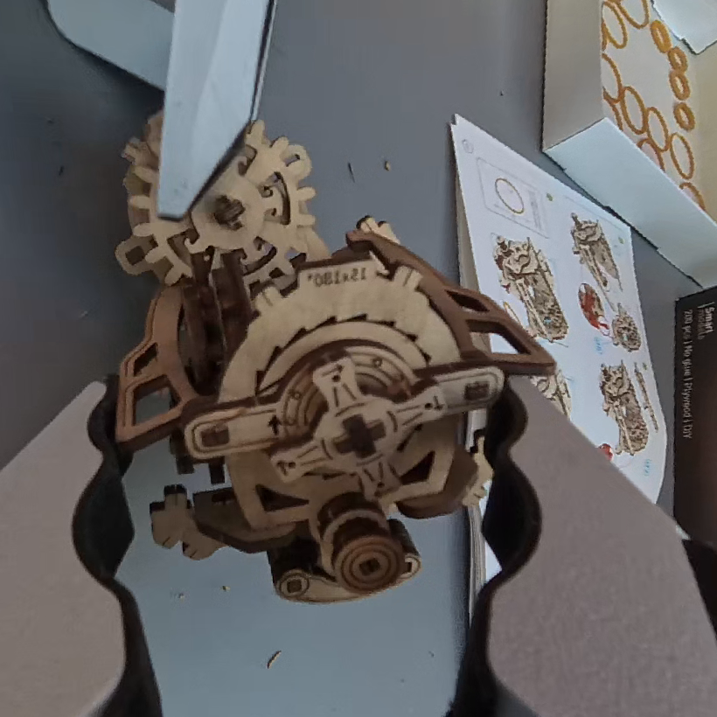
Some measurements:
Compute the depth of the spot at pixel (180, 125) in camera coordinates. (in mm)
139 millimeters
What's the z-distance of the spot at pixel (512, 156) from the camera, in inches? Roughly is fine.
13 inches
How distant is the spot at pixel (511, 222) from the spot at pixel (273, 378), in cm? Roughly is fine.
22 centimeters
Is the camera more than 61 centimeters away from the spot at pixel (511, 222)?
nope
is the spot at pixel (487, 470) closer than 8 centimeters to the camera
nope
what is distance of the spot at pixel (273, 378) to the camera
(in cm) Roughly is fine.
11 centimeters
